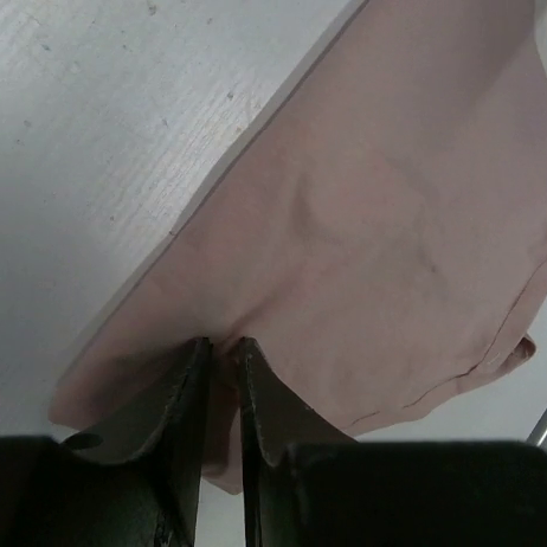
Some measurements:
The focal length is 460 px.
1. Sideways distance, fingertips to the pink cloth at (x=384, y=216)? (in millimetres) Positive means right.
57
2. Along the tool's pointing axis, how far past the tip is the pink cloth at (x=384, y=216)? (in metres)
0.045
